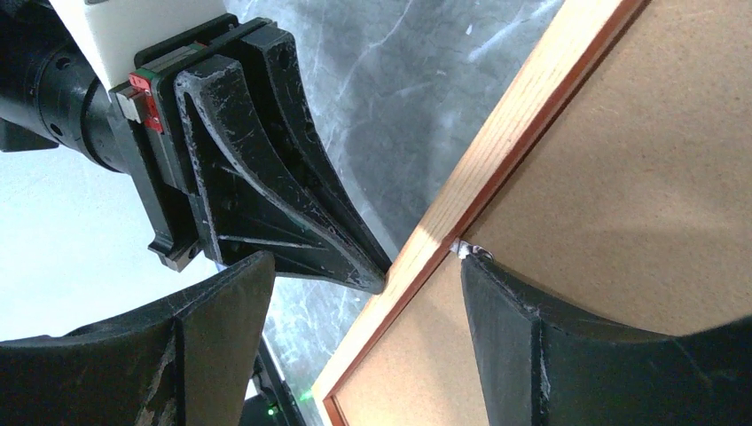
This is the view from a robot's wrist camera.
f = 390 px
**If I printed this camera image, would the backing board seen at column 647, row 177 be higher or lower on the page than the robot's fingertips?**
In the camera image, the backing board seen at column 647, row 177 appears higher than the robot's fingertips.

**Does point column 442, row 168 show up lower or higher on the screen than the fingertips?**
Point column 442, row 168 is higher in the picture.

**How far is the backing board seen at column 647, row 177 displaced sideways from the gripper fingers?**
It comes to 77 millimeters right.

